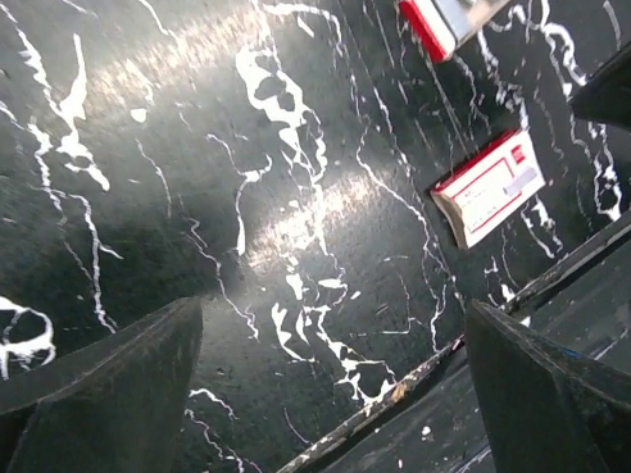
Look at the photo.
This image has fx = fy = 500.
Query: How much farther away does the surface at (386, 406) sit than the surface at (90, 468), in cm?
Result: Roughly 21cm
Query: Report the depth value at the surface at (40, 214). Use cm.
Result: Roughly 22cm
Query: Range to the surface at (540, 71), in cm?
Result: Roughly 30cm
